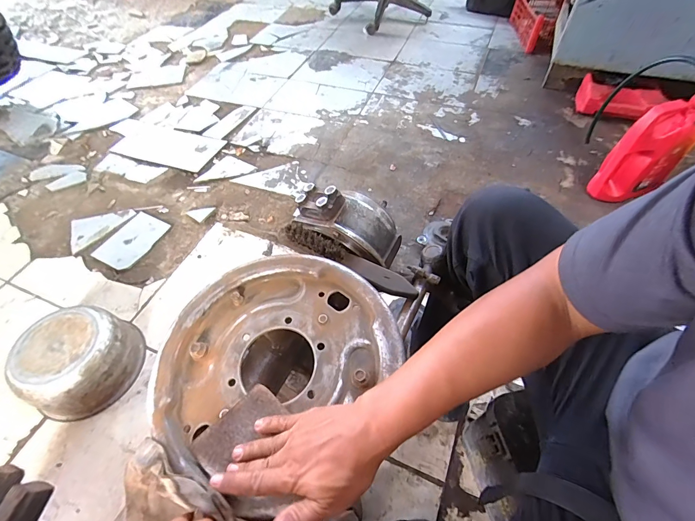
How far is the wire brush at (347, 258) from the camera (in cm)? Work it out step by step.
Edges: (284, 227), (415, 296)
True size parallel to the image plane ~ 21.7 cm
Apparent size = sqrt((415 - 284)**2 + (296 - 227)**2) = 148 px
Focal length ~ 350 px
Distance from the camera = focal length * true size / apparent size = 350 * 21.7 / 148 = 51.3 cm
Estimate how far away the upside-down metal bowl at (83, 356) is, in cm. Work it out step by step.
Edges: (5, 362), (144, 362)
True size parallel to the image plane ~ 30.1 cm
Apparent size = 144 - 5 = 139 px
Distance from the camera = focal length * true size / apparent size = 350 * 30.1 / 139 = 75.8 cm
